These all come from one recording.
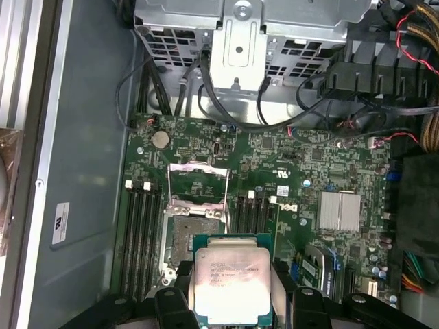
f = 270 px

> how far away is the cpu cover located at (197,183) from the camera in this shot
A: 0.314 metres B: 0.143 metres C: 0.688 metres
A: 0.314 metres
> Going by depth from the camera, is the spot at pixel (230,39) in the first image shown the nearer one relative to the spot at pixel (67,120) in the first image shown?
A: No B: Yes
A: No
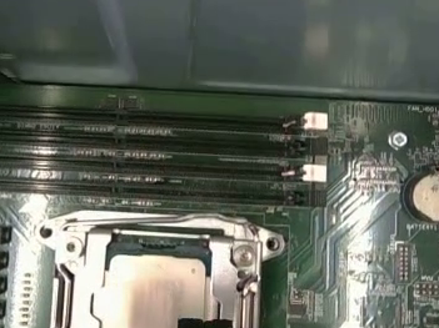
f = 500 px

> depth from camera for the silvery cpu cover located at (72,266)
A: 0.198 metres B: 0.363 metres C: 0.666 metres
A: 0.198 metres
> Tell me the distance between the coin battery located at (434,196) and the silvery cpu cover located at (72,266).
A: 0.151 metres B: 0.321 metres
A: 0.151 metres
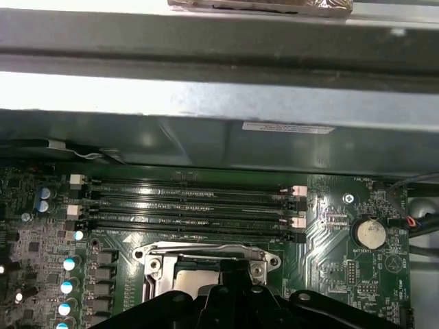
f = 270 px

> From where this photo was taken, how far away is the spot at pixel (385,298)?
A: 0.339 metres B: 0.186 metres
B: 0.186 metres
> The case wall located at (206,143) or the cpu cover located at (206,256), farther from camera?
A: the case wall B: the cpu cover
B: the cpu cover
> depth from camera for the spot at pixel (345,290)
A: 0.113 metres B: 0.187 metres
B: 0.187 metres
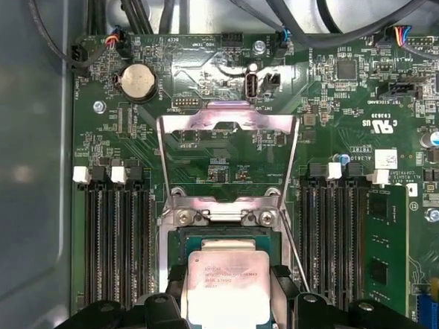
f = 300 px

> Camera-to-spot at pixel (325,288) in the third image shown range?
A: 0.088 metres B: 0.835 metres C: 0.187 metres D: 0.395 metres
C: 0.187 metres
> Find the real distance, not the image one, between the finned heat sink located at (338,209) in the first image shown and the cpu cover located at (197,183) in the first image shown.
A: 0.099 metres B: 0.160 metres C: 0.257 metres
B: 0.160 metres
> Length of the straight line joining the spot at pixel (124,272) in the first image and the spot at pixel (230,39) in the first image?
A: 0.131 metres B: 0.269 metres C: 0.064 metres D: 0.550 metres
B: 0.269 metres
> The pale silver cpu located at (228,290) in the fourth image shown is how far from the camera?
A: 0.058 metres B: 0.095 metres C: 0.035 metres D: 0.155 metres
D: 0.155 metres
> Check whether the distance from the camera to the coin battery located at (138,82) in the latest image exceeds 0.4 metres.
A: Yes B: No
B: No
